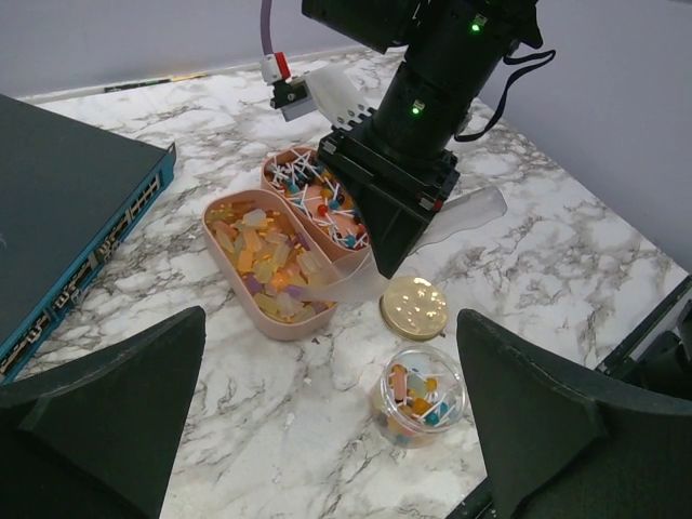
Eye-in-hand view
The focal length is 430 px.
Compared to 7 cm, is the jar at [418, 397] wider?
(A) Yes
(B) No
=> (A) Yes
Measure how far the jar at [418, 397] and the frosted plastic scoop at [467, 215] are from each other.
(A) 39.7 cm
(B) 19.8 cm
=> (B) 19.8 cm
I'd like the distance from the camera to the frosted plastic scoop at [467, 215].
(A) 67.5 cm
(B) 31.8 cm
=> (B) 31.8 cm
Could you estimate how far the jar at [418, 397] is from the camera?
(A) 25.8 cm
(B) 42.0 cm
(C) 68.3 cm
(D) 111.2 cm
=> (B) 42.0 cm
